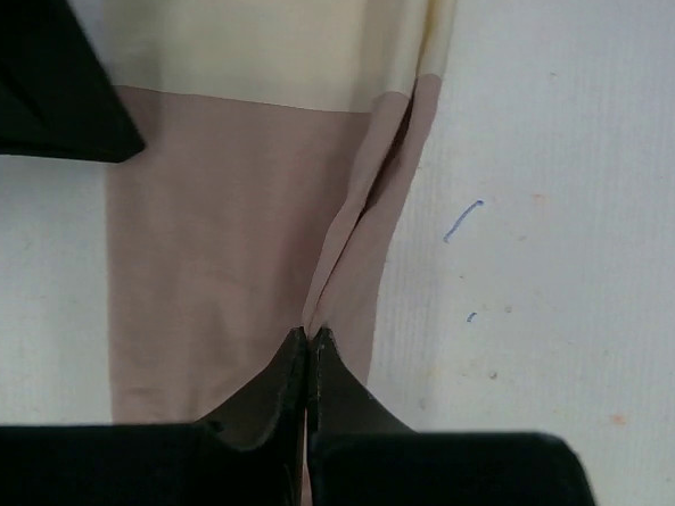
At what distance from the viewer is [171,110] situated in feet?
0.581

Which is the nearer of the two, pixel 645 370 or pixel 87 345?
pixel 87 345

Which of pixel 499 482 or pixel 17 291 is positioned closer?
pixel 499 482

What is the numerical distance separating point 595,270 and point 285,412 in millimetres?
181

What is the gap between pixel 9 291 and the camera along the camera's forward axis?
179 millimetres

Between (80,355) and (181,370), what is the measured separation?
4.2 centimetres

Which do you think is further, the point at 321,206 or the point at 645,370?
the point at 645,370

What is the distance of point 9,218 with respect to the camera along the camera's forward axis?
0.175 meters

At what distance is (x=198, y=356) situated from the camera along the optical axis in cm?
18.8

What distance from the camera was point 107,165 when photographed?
0.177 metres

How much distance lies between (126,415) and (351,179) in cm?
13.9

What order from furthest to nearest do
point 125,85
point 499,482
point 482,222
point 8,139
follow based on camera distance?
1. point 482,222
2. point 125,85
3. point 8,139
4. point 499,482

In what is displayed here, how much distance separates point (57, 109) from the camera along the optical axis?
0.429 ft

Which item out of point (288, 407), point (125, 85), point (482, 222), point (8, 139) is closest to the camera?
point (288, 407)

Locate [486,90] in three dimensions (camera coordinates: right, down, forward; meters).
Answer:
(0.064, -0.069, 0.189)

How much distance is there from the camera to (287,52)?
17.9 centimetres

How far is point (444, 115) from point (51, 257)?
0.173 meters

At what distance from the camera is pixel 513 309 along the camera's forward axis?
20.3cm

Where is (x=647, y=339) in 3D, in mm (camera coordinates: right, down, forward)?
(151, 42, 212)

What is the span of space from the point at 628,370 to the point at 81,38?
258mm

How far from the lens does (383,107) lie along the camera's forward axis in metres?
0.180

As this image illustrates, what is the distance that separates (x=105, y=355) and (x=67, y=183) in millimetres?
72

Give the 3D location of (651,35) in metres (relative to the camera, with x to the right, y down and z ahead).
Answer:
(0.138, -0.095, 0.194)
